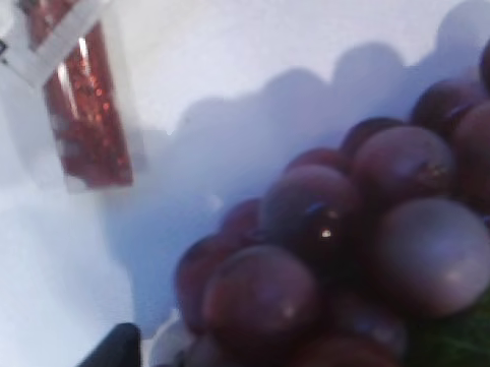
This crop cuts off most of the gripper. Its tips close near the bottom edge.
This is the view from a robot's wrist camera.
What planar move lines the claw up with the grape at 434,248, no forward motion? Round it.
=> Right 0.03 m, up 0.04 m.
